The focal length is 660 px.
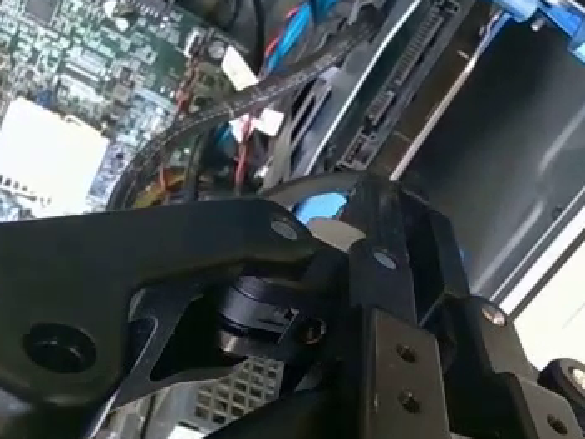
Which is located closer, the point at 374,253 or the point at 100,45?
the point at 374,253

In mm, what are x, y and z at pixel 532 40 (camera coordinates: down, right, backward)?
(-70, 94, -253)

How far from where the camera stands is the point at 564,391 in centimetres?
10.6

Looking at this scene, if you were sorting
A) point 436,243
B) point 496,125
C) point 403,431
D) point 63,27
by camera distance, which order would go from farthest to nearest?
point 63,27, point 496,125, point 436,243, point 403,431

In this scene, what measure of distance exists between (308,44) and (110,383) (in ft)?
0.569

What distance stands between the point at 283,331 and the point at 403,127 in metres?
0.090

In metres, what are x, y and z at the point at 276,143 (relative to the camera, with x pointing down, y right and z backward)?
(-0.030, -0.006, -0.267)

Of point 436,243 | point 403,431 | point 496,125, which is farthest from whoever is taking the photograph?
point 496,125

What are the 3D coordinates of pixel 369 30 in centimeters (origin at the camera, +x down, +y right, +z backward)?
(-5.3, 2.2, -18.7)

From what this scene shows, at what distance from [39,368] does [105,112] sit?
0.267m

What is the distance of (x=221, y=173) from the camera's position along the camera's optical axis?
28.4 centimetres

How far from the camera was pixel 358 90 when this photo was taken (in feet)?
0.601

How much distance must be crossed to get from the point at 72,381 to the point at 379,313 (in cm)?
4.5

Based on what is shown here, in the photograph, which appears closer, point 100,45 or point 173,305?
point 173,305

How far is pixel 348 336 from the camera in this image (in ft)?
0.317

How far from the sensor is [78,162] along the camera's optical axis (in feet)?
1.085

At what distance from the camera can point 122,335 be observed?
0.257 ft

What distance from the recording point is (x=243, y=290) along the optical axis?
0.344 ft

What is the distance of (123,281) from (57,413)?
0.021 meters

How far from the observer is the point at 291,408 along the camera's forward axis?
0.277ft

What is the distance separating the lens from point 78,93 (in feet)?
1.044

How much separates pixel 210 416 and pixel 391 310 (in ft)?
0.462

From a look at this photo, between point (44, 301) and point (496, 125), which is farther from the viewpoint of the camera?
point (496, 125)
